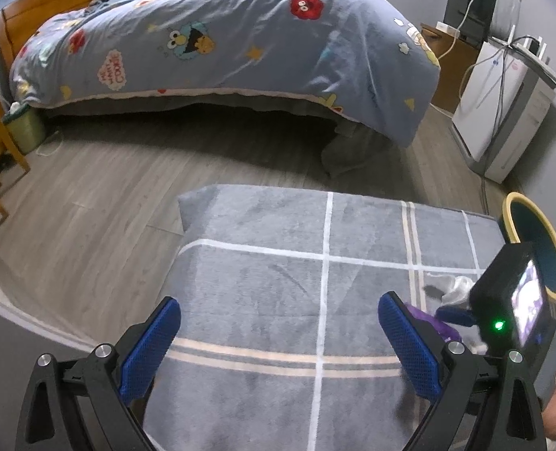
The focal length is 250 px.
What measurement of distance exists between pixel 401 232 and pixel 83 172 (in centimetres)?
95.9

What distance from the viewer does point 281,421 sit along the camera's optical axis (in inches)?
6.94

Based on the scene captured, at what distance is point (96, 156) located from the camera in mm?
711

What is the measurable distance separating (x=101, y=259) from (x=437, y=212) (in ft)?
2.342

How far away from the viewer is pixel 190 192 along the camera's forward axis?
0.347 metres

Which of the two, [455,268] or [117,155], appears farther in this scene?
[117,155]

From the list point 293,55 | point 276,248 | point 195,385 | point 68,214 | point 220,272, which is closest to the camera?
point 195,385

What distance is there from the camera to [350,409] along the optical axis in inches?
7.25

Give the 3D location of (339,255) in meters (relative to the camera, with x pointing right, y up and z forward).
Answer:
(0.073, -0.035, 0.286)

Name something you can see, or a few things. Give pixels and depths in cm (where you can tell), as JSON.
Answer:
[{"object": "green bin", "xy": [24, 128]}, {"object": "bottle", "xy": [433, 321]}, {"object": "blue cartoon duvet", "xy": [220, 44], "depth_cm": 49.6}, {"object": "white appliance", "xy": [505, 116]}]

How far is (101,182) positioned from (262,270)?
687 millimetres

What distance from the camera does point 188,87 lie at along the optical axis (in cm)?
59.8

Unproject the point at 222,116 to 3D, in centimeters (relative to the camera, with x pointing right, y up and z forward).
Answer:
(-21.1, 41.0, 85.0)

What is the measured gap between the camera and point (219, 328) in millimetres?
227

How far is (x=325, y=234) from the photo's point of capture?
30.1 cm

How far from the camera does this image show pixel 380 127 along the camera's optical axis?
54.3 centimetres

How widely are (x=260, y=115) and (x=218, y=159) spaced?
0.938 ft

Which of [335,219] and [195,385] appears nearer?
[195,385]
